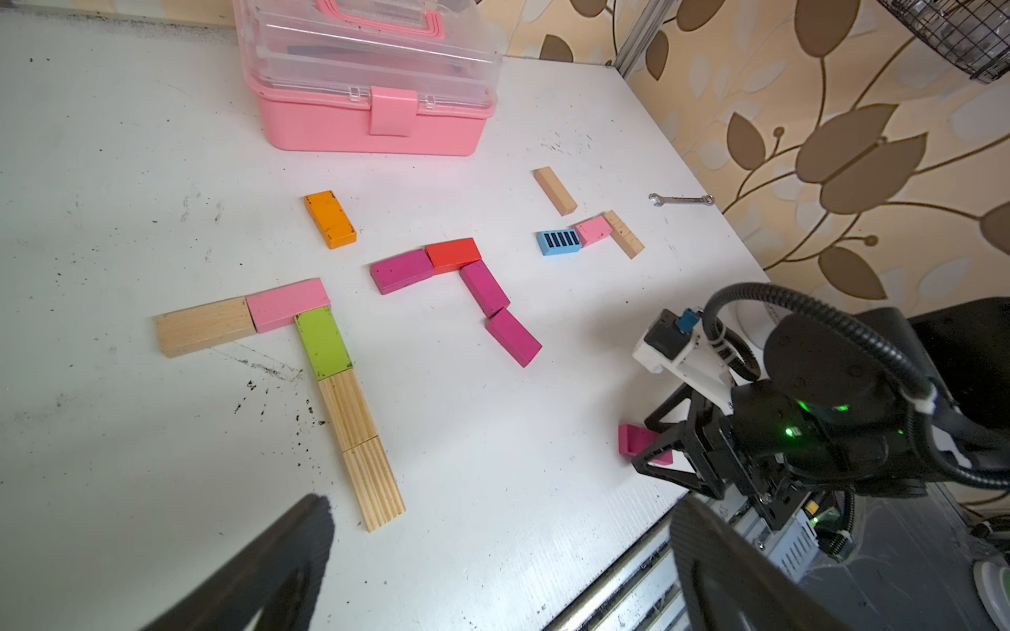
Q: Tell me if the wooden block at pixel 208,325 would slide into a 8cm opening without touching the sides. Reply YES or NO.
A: YES
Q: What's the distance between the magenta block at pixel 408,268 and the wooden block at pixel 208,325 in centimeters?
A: Just about 17cm.
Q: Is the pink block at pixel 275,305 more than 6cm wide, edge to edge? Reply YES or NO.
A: NO
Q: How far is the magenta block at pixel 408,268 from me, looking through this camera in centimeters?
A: About 37cm from the camera.
